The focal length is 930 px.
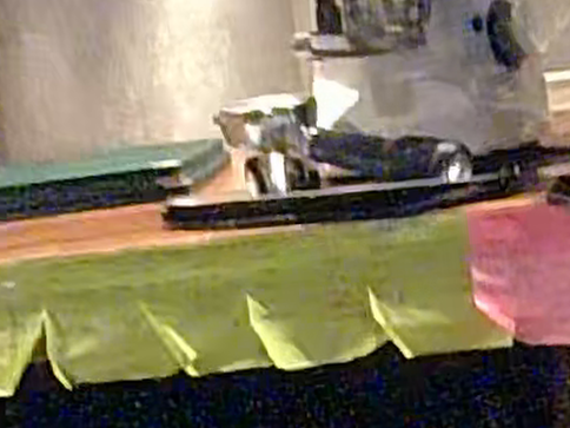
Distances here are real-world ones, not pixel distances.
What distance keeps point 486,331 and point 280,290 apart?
0.115 meters

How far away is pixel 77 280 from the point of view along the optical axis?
1.728 ft

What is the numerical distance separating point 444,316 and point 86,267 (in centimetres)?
19.9

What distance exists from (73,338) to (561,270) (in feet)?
0.897

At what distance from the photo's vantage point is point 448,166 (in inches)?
20.91

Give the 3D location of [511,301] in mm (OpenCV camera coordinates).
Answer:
(122, 47, 495)

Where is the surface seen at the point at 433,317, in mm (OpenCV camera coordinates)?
(81, 56, 503)

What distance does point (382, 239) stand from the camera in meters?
0.513

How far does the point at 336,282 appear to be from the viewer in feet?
1.694

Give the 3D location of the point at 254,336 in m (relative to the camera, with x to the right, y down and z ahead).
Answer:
(-0.016, 0.068, 0.517)

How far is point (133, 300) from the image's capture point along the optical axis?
0.520m

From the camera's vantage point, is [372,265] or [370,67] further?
[370,67]

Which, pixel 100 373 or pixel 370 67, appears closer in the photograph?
pixel 100 373

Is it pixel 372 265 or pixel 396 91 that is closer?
pixel 372 265

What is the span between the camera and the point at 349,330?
51.5cm

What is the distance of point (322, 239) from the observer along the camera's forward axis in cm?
51.6

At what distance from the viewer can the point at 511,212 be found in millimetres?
495

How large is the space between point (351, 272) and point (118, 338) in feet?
0.443

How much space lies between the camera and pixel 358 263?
0.515m

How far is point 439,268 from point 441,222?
25 mm

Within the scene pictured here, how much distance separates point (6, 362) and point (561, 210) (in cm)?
32.4
